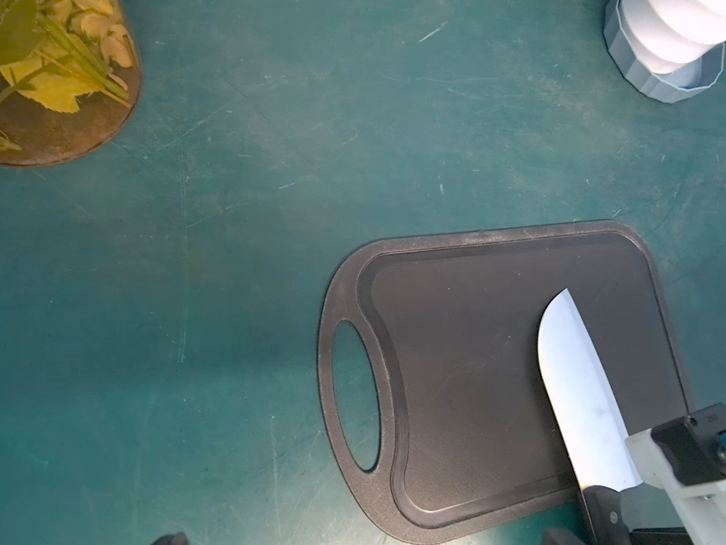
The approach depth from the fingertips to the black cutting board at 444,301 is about 19 centimeters.
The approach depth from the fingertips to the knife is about 15 centimeters.
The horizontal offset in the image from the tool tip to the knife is 17 centimeters right.
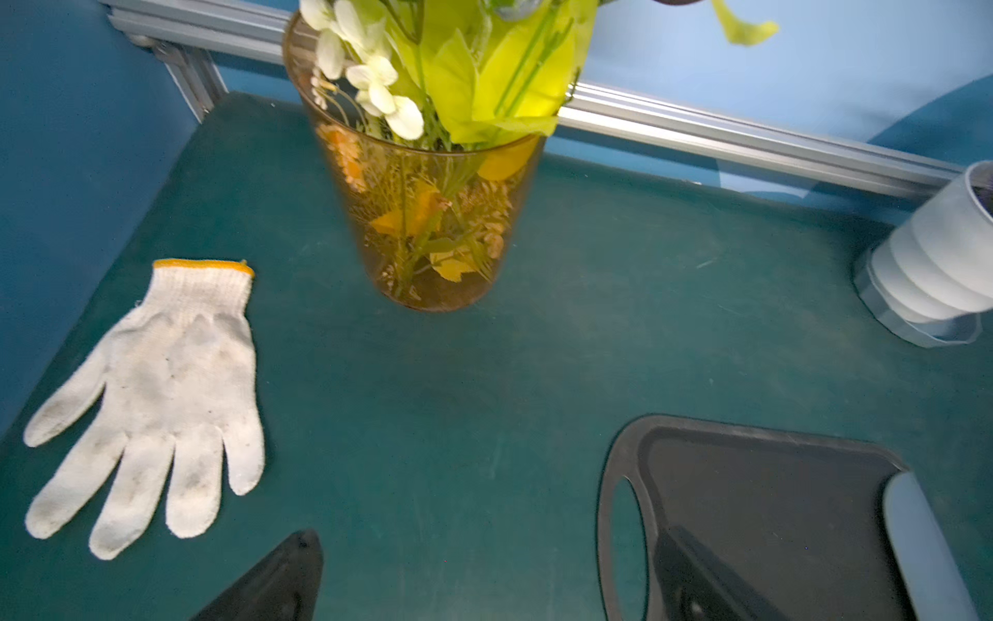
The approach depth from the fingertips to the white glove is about 15 centimeters.
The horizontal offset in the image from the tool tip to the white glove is 23 centimeters left.
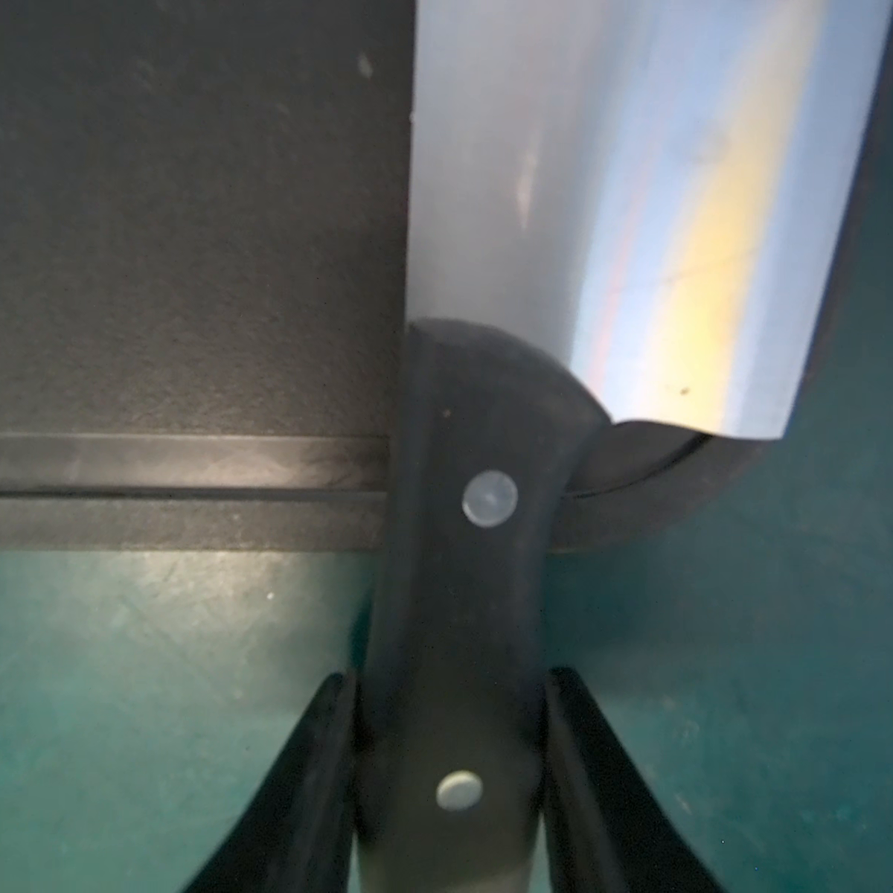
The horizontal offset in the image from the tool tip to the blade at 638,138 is 2 centimeters right.
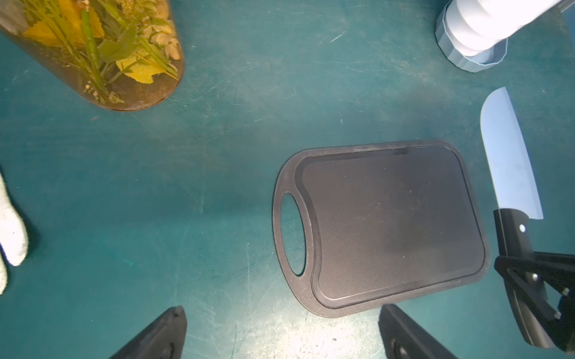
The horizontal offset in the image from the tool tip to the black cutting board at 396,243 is 15 centimeters right.
